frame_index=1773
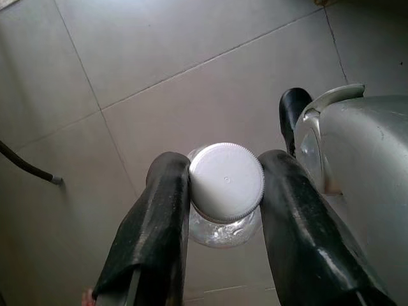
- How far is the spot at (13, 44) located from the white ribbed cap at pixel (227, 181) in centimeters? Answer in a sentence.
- The white ribbed cap at pixel (227, 181) lies at a distance from the spot at (13, 44) of about 86.2 cm.
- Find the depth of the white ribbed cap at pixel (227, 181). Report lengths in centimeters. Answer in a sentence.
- The white ribbed cap at pixel (227, 181) sits 8.5 cm from the camera.
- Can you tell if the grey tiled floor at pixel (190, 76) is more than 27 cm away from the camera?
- Yes.
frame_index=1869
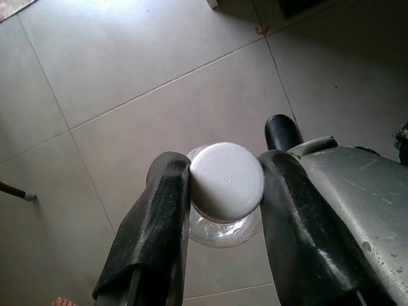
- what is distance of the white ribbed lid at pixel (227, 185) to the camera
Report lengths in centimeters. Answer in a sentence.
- The white ribbed lid at pixel (227, 185) appears at a camera distance of 8.7 cm.
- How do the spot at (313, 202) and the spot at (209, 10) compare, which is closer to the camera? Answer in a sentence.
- Comparing the spot at (313, 202) with the spot at (209, 10), the nearer to the camera is the spot at (313, 202).
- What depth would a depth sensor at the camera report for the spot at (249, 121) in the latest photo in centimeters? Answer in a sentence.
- The distance between the camera and the spot at (249, 121) in the latest photo comes out to 61.0 cm.
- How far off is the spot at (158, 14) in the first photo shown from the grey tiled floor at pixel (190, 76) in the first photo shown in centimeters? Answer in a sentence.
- The real-world distance between the grey tiled floor at pixel (190, 76) in the first photo shown and the spot at (158, 14) in the first photo shown is approximately 15.9 cm.
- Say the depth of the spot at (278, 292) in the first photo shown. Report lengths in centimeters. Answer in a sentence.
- The spot at (278, 292) in the first photo shown sits 7.2 cm from the camera.
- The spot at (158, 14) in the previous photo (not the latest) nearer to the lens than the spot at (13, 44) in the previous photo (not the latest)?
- Yes.
